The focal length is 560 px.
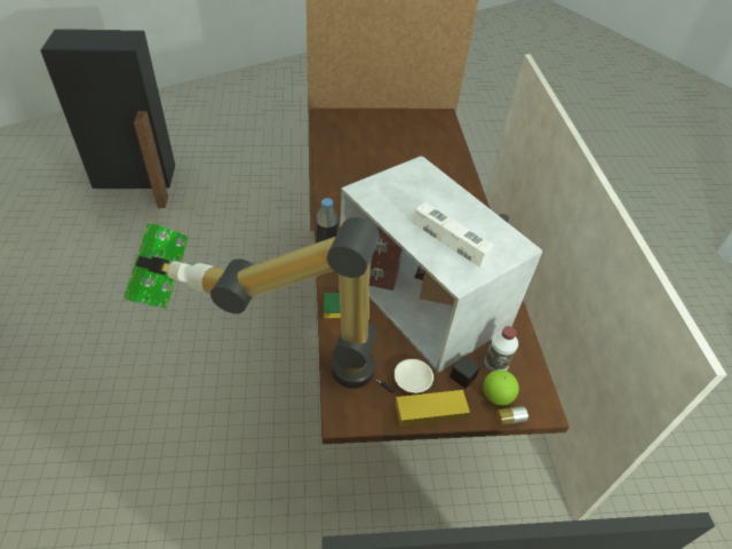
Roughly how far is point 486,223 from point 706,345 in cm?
51.2

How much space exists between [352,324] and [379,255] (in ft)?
0.993

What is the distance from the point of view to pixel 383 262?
139.7cm

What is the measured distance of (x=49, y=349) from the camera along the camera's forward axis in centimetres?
201.7

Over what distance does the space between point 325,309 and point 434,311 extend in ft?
0.913

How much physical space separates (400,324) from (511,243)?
342mm

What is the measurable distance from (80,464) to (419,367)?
1.171 meters

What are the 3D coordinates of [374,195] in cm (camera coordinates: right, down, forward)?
(2.1, -18.9, 132.3)

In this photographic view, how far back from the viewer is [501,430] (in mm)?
1223

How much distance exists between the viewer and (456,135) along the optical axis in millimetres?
2004

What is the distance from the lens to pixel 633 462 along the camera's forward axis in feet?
4.571

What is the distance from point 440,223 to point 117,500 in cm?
129.6

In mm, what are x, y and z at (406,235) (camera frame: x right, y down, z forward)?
(91, -88, 1234)

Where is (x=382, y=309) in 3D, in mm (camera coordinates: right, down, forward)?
(43, 89, 1420)

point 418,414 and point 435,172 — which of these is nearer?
point 418,414

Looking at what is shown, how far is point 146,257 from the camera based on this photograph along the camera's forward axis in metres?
1.180

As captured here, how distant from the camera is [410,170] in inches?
54.97

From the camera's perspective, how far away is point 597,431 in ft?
5.123

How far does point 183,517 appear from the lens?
1649mm
